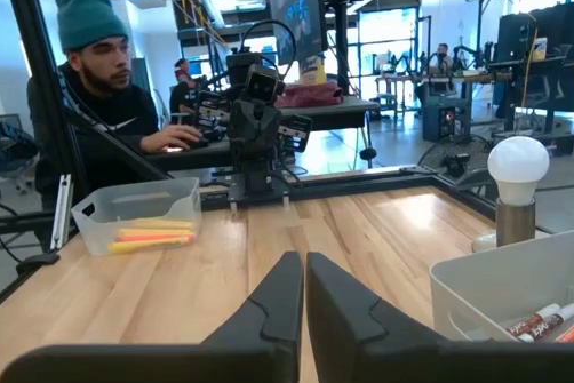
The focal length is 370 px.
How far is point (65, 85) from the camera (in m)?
0.70
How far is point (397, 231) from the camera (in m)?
0.58
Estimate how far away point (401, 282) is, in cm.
44.5
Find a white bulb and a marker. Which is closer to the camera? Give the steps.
White bulb: at (519, 156), depth ≈ 40.2 cm
Marker: at (573, 334), depth ≈ 32.0 cm
Compare the depths: 32.0 < 40.2
Closer to the camera: marker
